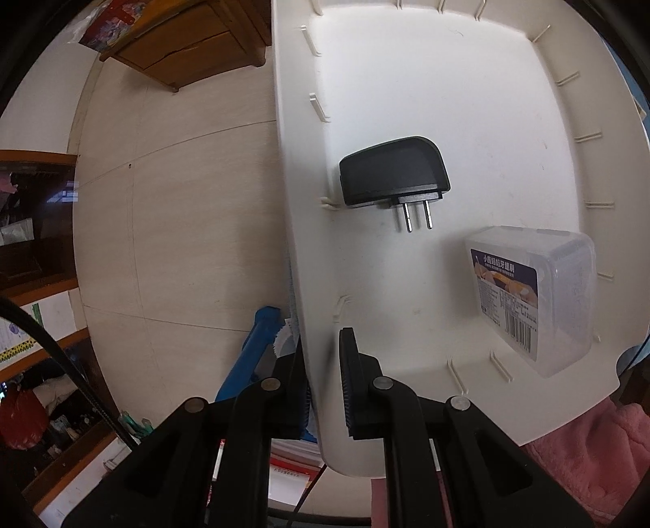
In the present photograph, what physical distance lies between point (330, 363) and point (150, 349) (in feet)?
4.46

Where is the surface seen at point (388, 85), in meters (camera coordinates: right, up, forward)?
(0.045, 0.139, 0.145)

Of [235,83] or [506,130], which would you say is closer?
[506,130]

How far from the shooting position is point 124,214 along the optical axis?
902 millimetres

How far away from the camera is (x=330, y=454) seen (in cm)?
10.4

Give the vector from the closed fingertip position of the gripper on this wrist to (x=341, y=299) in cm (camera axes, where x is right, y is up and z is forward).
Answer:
(1.0, 1.6, 3.9)

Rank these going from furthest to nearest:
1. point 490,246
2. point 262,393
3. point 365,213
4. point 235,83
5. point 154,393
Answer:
point 154,393, point 235,83, point 365,213, point 490,246, point 262,393

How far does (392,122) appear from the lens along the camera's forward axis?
0.15 m

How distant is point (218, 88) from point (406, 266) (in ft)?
3.66

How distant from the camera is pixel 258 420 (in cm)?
6.2

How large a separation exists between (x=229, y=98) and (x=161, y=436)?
1.12 metres

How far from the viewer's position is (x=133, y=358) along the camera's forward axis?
1067 mm

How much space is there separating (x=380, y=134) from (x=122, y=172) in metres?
1.34

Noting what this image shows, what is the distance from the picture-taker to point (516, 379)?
138 mm

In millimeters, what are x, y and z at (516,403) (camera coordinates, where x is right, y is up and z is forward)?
(132, -93, 119)

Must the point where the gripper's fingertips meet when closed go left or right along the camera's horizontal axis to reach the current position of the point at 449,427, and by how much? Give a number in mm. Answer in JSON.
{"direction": "right", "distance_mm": 38}

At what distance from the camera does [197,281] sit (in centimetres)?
93.5

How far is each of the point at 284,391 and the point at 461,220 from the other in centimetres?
15.7

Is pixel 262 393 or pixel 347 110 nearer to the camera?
pixel 262 393

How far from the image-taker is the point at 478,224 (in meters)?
0.16

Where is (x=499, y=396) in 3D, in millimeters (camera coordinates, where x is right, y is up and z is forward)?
(123, -90, 131)

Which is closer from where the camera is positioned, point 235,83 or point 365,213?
point 365,213

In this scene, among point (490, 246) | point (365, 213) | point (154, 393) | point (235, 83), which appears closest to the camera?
point (490, 246)

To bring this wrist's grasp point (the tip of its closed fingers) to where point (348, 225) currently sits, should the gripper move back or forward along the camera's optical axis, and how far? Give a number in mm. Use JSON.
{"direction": "forward", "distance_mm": 38}

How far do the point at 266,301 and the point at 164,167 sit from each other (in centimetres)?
74.3

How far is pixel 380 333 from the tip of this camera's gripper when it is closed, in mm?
65

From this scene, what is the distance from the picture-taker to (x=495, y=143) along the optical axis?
0.473ft
